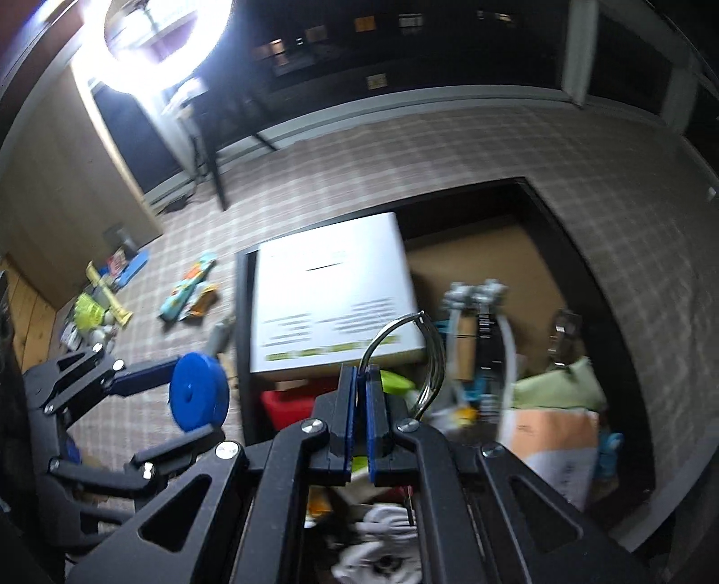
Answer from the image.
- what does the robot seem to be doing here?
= It seems to be picking up or sorting items from a cluttered tray, with a shiny metal loop at the gripper tips.
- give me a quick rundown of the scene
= A black-rimmed tray full of mixed items, including a flat white box, sits on a checked cloth surface. Dark gripper jaws reach in from the bottom, and another dark gripper-like mechanism is on the left next to a round blue object. More small items are scattered to the left, and there are dark windows at the back.
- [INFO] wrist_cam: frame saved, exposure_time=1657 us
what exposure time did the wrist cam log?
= The log gives an exposure time of 1657 us.
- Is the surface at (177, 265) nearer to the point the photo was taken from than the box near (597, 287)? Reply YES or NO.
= NO
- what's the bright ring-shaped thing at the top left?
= It looks like a ring light on a stand, switched on.
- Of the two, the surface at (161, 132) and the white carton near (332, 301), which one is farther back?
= surface at (161, 132)
